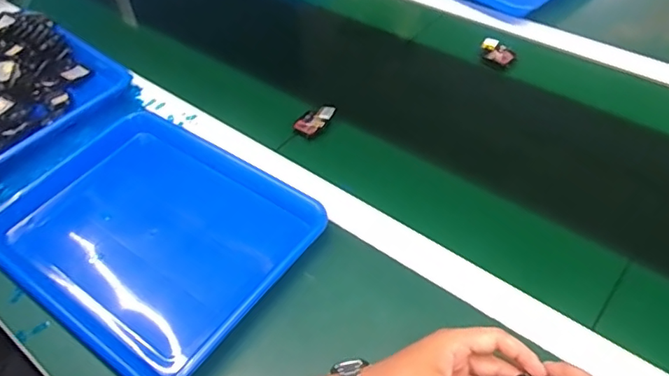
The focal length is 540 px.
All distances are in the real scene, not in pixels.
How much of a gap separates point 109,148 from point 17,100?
172 mm

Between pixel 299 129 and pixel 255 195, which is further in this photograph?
pixel 299 129

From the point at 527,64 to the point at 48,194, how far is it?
2.095ft

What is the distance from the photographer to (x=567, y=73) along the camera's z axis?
2.394 ft

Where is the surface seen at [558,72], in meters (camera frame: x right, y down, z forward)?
(0.306, -0.158, 0.731)

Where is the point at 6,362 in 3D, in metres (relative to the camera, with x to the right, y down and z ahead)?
(-0.396, 0.211, 0.654)

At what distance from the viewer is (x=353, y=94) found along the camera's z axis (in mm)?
1950

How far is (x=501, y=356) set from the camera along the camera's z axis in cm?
41.2

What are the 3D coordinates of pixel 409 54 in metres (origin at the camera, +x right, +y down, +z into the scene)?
(0.245, -0.437, 1.768)

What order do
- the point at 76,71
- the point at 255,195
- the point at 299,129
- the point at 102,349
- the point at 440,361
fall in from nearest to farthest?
the point at 440,361 < the point at 102,349 < the point at 255,195 < the point at 299,129 < the point at 76,71

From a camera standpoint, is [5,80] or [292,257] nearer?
[292,257]

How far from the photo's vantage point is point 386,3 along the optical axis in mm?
1224

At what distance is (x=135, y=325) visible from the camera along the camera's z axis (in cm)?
53.1

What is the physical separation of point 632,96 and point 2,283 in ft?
2.541

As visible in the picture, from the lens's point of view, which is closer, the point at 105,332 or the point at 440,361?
the point at 440,361

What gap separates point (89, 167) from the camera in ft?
2.178

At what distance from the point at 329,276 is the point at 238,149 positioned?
0.265 m

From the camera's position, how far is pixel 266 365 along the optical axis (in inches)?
19.47

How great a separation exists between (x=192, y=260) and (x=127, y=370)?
0.134 metres

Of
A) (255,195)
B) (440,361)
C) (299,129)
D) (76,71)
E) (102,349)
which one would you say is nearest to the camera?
(440,361)

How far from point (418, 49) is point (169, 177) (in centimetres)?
124.9

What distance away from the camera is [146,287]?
553 millimetres

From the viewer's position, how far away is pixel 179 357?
1.618 feet
